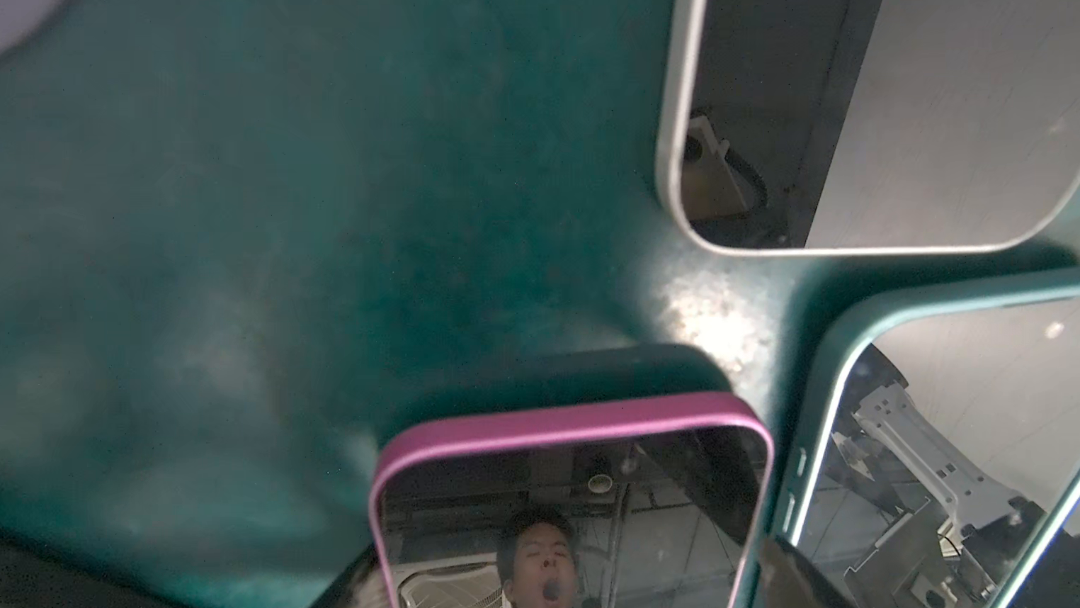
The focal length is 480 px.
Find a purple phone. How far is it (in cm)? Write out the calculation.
Pixel: (561, 527)
Edges: (389, 598), (745, 560)
Size in the image = sqrt((745 - 389)^2 + (598 - 560)^2) = 358 px
Physical size ≈ 7.2 cm
Depth = focal length * physical size / size in the image = 480 * 7.2 / 358 = 9.7 cm
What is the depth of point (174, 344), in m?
0.071
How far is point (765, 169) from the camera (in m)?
0.071
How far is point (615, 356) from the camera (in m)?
0.086
